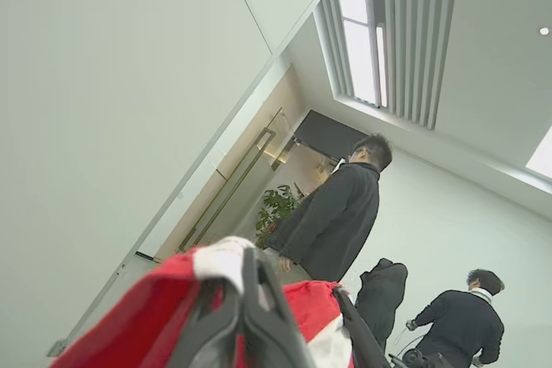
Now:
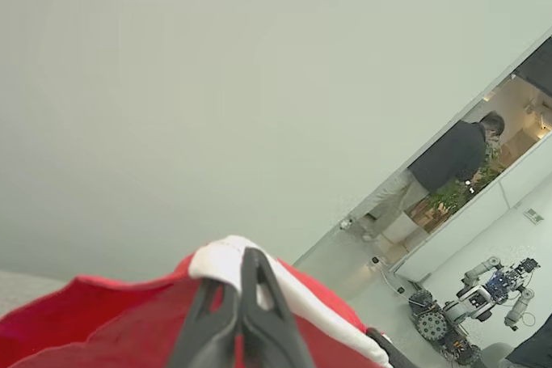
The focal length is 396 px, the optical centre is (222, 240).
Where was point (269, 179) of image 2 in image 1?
[32, 231]
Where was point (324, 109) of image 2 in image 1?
[64, 169]
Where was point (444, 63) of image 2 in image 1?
[160, 130]
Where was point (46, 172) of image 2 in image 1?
out of view
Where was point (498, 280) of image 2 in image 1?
hidden
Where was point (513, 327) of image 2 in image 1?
hidden
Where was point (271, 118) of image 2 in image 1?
[14, 179]
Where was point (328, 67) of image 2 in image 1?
[55, 137]
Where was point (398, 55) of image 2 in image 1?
[117, 126]
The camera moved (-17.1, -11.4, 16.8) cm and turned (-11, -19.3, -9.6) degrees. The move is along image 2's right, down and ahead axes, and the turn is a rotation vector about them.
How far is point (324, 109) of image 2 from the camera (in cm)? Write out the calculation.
In image 1: (64, 169)
Lens distortion: small
With the camera's turn undone = (64, 169) rotated by (11, 19.3, 9.6) degrees = (220, 80)
Parallax in x = 220 - 324 = -104 px
Pixels from centre = 220 - 222 = -2 px
Depth = (focal length * move right - pixels from centre * move ahead) / parallax = (396 * (-17.1) - (-2) * 16.8) / (-104) = (-6771.6 - (-33.6)) / (-104) = -6738 / (-104) = 64.8 cm
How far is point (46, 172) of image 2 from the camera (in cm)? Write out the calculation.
In image 1: out of view, so can't triangulate
Depth by eye ~ 52.9 cm
